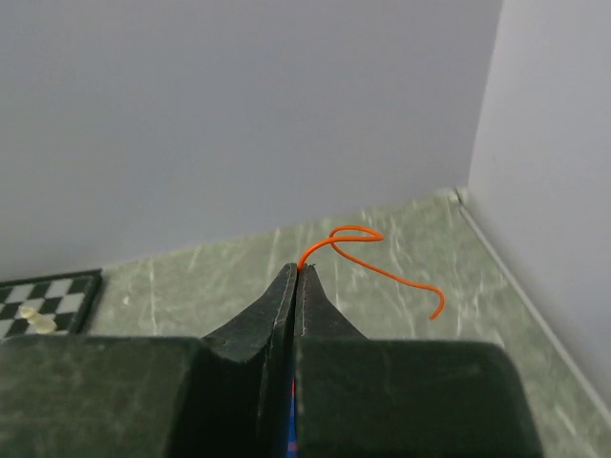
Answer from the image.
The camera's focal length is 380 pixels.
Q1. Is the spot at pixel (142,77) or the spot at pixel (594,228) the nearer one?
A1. the spot at pixel (594,228)

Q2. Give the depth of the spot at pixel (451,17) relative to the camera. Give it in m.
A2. 0.501 m

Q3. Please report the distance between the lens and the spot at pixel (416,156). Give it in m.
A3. 0.647 m

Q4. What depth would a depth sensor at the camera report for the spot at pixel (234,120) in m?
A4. 0.551 m

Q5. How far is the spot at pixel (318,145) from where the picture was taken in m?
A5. 0.601 m

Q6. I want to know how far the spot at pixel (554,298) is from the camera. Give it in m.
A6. 0.516 m

